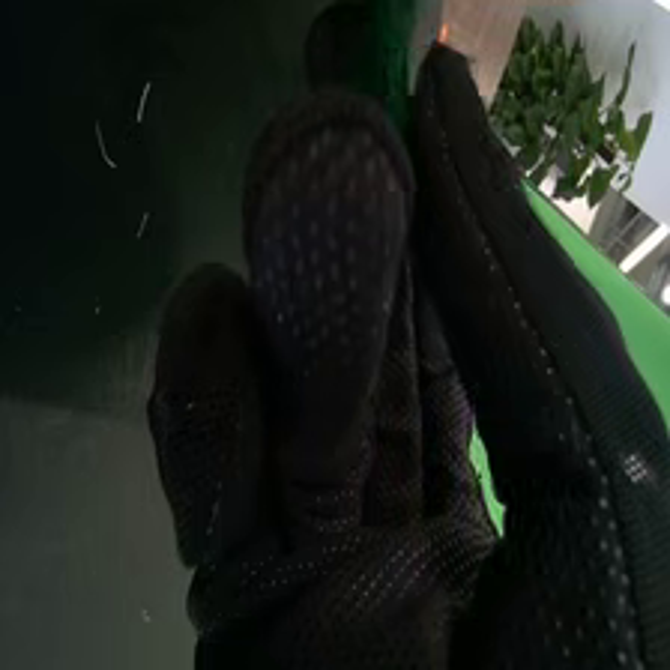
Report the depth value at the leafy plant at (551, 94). around 247 cm
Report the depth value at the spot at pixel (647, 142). around 230 cm
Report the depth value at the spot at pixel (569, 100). around 242 cm
